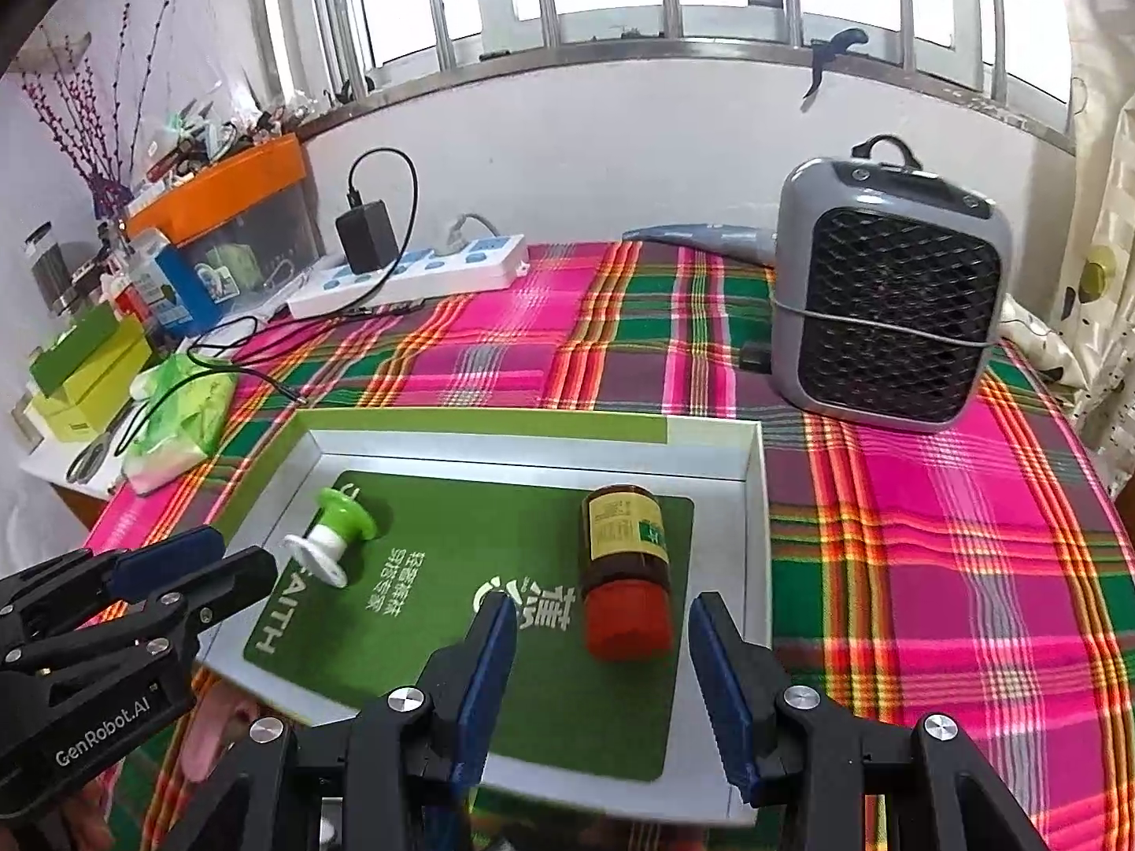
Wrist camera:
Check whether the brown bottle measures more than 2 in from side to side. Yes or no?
no
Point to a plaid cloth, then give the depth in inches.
(x=956, y=523), 7.1 in
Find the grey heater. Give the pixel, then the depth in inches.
(x=889, y=295), 6.7 in
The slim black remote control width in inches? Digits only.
not found
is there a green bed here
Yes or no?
no
